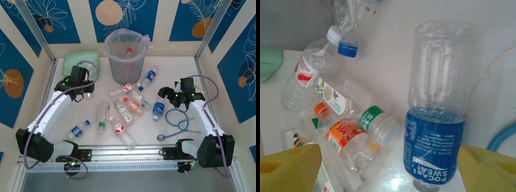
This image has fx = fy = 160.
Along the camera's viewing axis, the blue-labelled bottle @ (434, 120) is 6.0 inches out.
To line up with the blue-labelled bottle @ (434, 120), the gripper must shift right.
